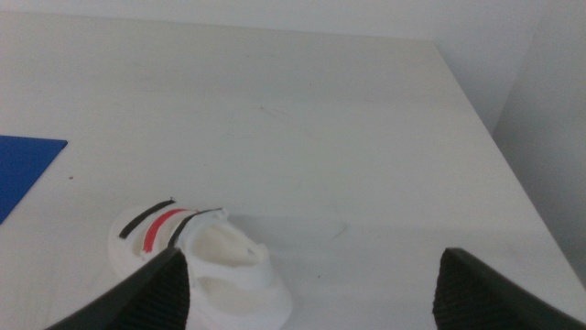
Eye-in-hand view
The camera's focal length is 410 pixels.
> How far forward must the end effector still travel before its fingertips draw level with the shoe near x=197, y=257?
Approx. 0.102 meters.
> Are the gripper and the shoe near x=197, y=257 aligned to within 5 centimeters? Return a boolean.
False
